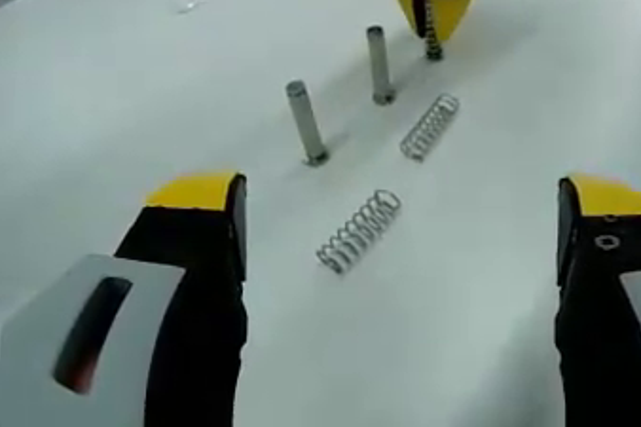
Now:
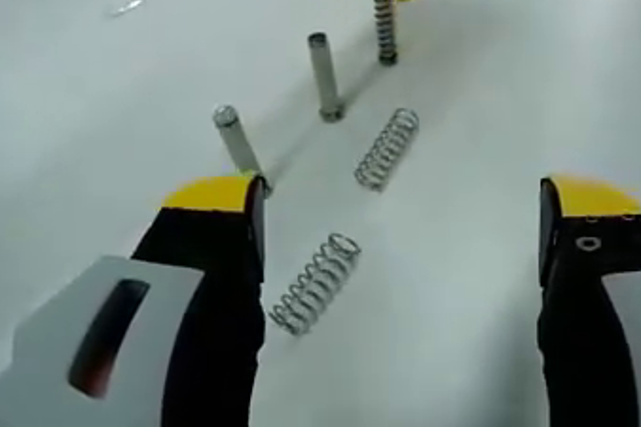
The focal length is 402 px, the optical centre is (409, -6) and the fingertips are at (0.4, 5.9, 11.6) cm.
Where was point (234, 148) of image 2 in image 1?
[299, 116]
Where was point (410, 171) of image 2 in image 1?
[449, 147]
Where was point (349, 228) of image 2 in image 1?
[393, 187]
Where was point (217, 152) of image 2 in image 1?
[279, 125]
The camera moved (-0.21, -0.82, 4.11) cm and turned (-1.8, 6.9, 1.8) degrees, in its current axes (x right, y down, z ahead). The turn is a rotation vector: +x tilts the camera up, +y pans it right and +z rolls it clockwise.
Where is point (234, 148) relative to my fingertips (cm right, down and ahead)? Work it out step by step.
In image 1: (299, 116)
Lens distortion: too large to triangulate
Depth: about 16.7 cm
Right of the camera: about -8.3 cm
Down from the camera: about 7.3 cm
From the fingertips = (right, down, depth) - fingertips = (-8.3, 7.3, 16.7) - (0.4, 5.9, 11.6) = (-8.7, 1.4, 5.1) cm
Between the fingers? no
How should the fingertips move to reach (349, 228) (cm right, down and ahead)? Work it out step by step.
In image 1: (393, 187)
Lens distortion: too large to triangulate
Depth: about 16.9 cm
Right of the camera: about -2.9 cm
Down from the camera: about 11.3 cm
From the fingertips = (right, down, depth) - fingertips = (-2.9, 11.3, 16.9) - (0.4, 5.9, 11.6) = (-3.3, 5.4, 5.3) cm
Between the fingers? no
